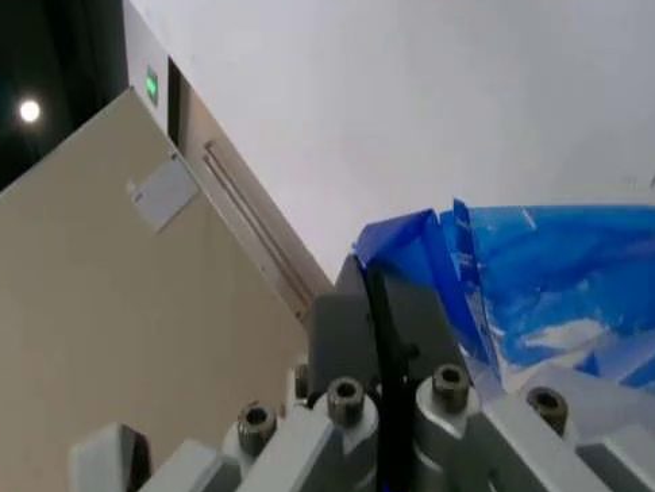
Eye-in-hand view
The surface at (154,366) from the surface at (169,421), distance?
Looks like 0.182 meters.
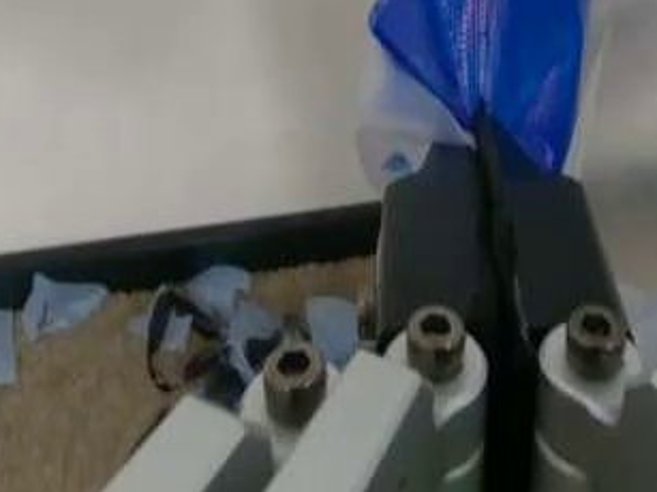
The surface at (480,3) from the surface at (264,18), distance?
Looks like 0.317 meters.
